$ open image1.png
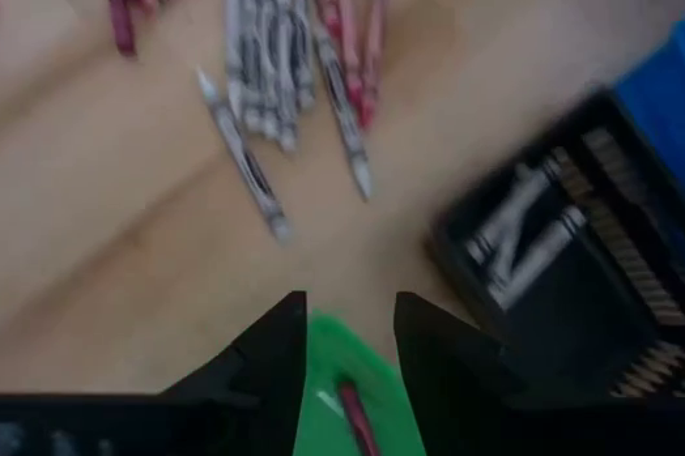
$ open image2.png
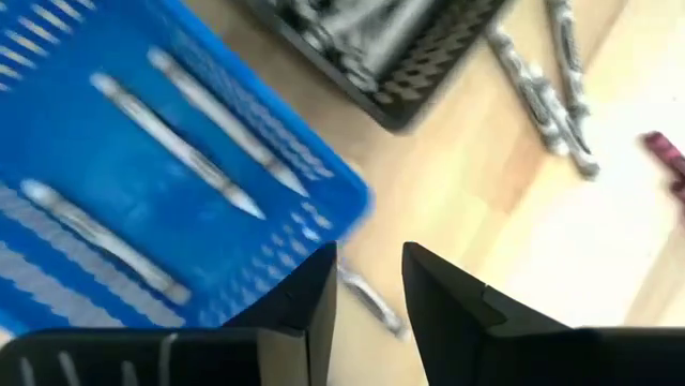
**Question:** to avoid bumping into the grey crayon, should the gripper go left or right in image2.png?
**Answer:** left

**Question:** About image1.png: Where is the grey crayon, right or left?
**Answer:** left

